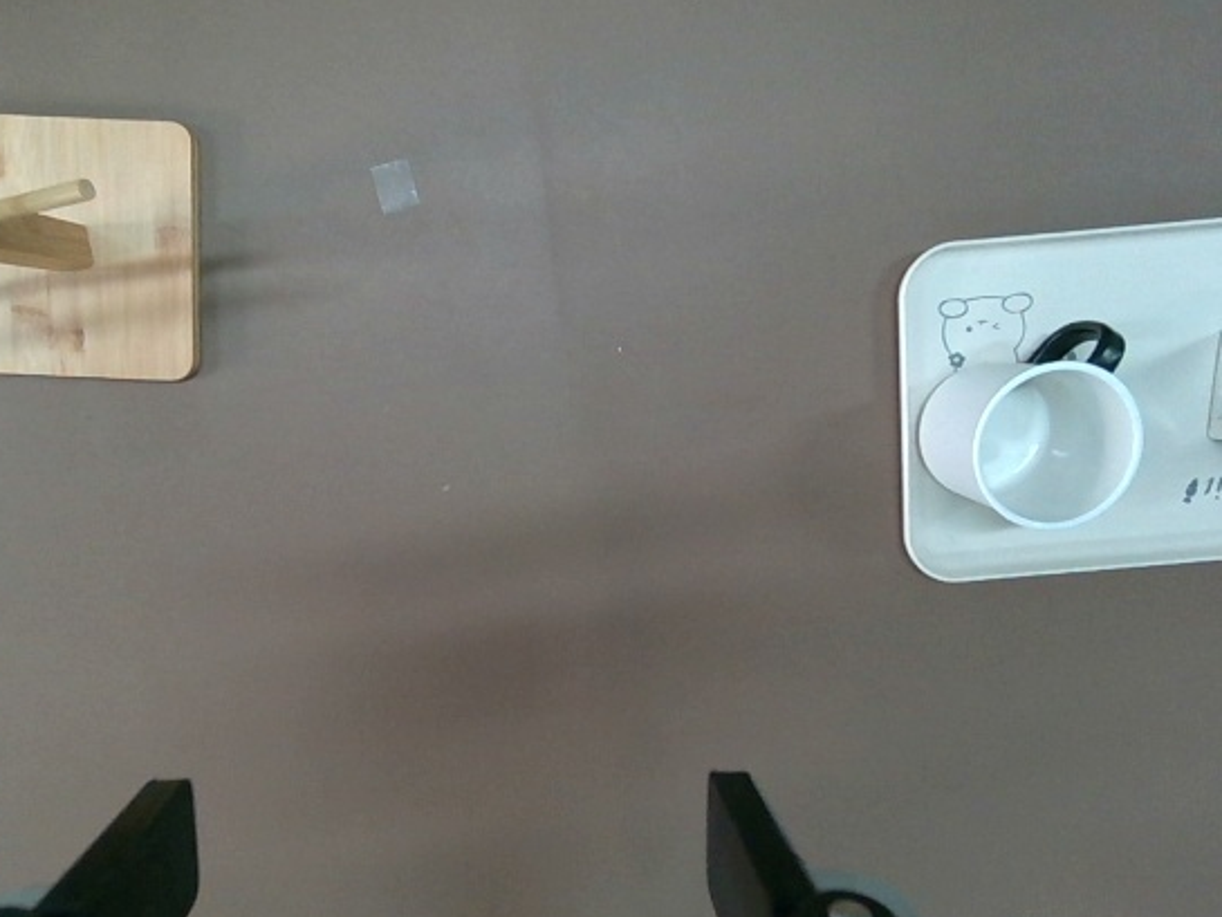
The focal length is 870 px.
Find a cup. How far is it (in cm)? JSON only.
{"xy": [1034, 440], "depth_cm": 56.5}
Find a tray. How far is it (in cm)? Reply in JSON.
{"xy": [976, 299], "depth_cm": 55.1}
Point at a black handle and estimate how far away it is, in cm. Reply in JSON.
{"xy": [1066, 339], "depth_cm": 54.1}
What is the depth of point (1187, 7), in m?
0.525
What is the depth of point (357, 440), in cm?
56.9
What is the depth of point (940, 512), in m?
0.568
